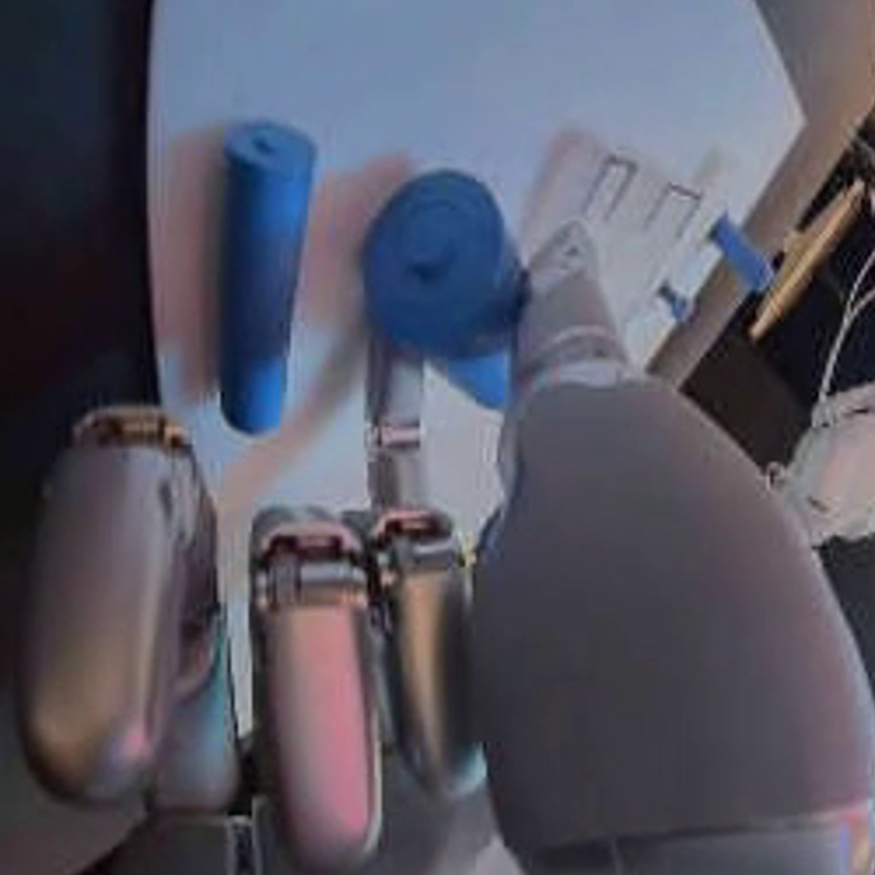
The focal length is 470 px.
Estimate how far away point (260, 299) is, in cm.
7.5
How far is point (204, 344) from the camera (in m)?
0.090
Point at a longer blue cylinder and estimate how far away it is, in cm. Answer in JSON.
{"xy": [264, 271], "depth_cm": 7.2}
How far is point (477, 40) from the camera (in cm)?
8.7
